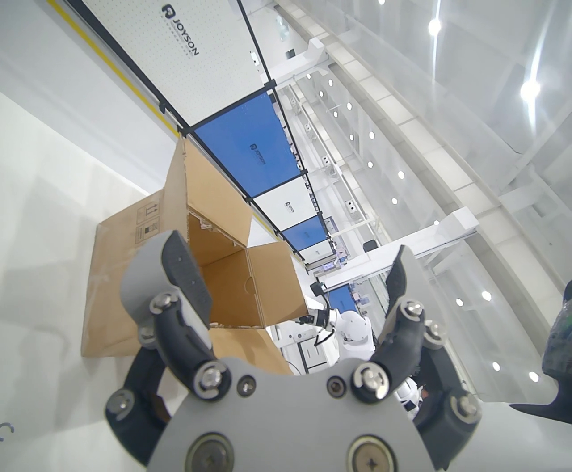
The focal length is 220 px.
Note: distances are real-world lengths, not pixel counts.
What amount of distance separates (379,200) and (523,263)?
396.8cm

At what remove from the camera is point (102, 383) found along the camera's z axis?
0.952ft

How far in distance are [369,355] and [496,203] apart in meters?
5.637

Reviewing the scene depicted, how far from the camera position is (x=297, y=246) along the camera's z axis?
218.69 inches

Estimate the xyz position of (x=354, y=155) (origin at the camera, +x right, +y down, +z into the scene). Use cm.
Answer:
(217.0, -282.5, 747.7)

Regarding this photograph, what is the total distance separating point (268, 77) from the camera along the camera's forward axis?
2.158 metres

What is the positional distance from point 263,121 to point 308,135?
4980mm

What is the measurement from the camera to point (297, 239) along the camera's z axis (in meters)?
5.206

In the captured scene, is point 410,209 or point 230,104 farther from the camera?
point 410,209

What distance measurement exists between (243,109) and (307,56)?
5612 mm

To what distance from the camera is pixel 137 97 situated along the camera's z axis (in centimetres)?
176.2

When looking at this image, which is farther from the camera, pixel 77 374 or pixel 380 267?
pixel 380 267

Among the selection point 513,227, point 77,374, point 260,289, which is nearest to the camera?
point 77,374

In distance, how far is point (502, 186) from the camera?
425.0 cm

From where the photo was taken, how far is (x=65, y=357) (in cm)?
26.6

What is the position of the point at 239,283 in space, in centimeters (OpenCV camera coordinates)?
(-14.4, 12.9, 58.0)

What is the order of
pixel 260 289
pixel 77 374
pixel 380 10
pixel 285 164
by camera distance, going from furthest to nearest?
pixel 380 10 > pixel 285 164 > pixel 260 289 > pixel 77 374

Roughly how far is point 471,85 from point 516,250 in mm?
3429

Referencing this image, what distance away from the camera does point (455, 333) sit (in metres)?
5.756

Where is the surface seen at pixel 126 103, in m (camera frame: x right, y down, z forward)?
(-1.319, -1.053, 1.607)

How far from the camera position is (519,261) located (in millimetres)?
3891

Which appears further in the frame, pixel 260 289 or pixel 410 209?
pixel 410 209

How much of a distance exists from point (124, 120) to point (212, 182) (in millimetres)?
1644
